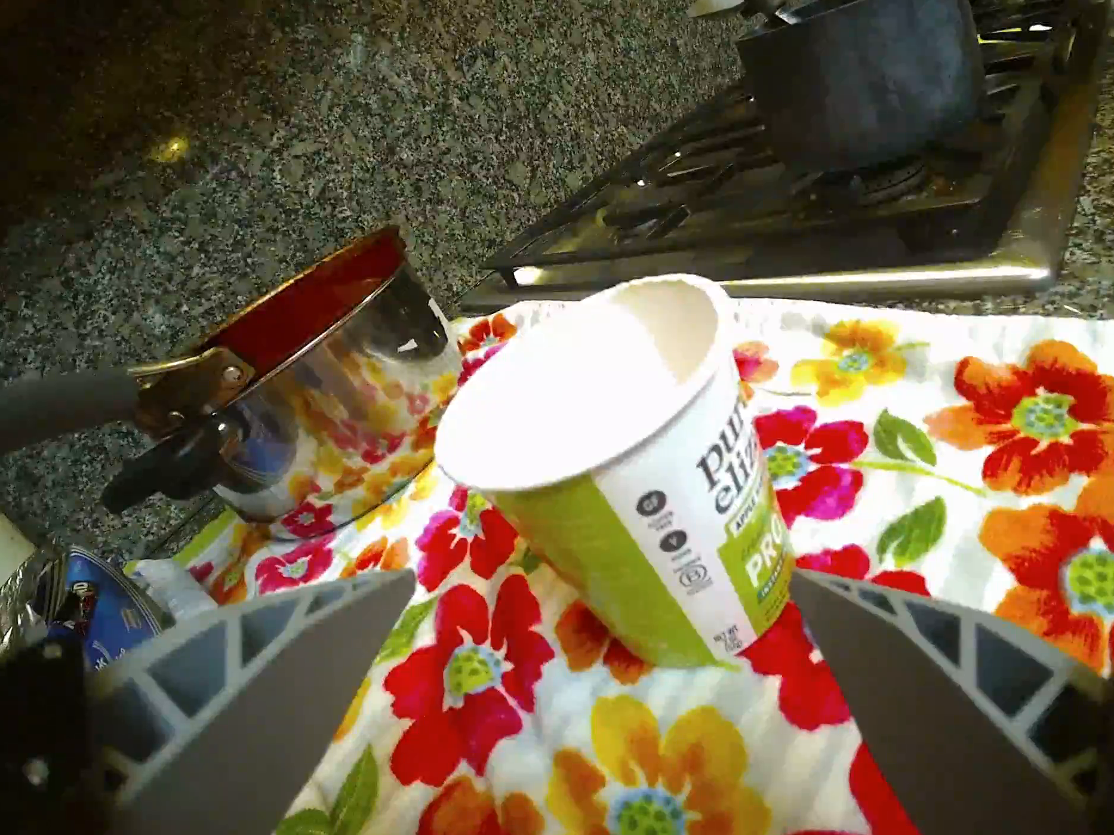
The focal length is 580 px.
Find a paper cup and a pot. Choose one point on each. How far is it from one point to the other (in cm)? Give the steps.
Paper cup: pixel (651, 511), depth: about 12.9 cm
Pot: pixel (873, 71), depth: about 29.6 cm
Difference in the image plane: about 25.7 cm
Depth difference = 29.6 - 12.9 = 16.7 cm
Distance = sqrt(difference in the image plane^2 + depth difference^2) = sqrt(25.7^2 + 16.7^2) = 30.6 cm
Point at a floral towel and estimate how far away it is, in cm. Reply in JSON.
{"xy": [534, 819], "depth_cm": 15.1}
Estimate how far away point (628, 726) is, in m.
0.17
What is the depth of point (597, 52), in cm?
74.0
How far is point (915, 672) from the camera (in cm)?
7.4
